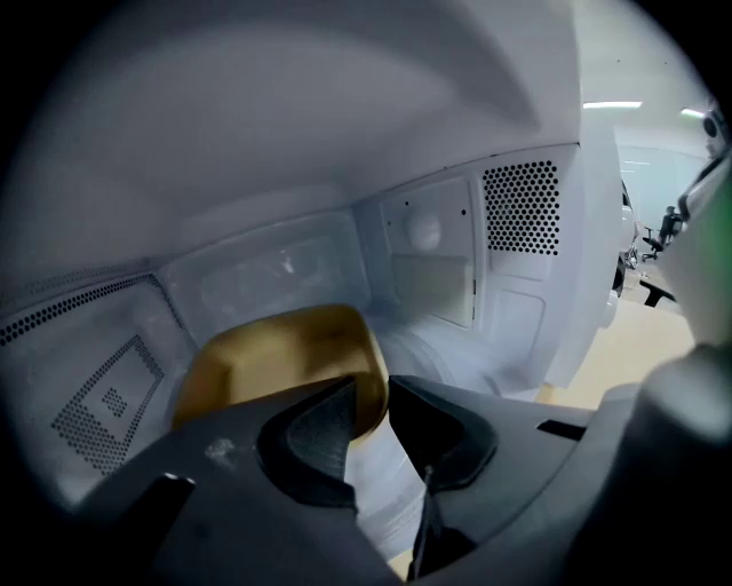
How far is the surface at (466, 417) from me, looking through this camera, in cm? 4.6 cm.
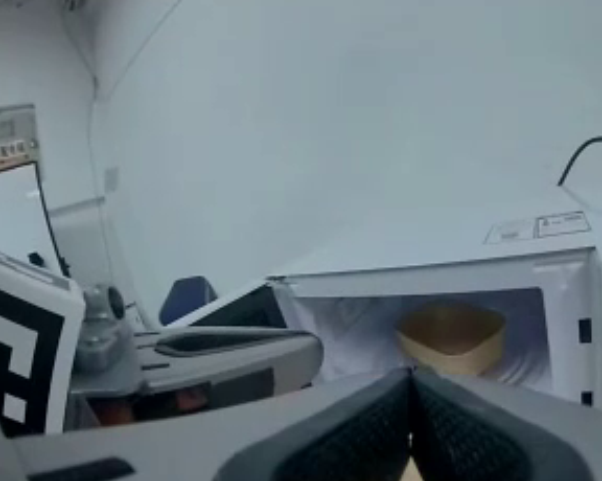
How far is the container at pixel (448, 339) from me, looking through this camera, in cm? 41.3 cm.
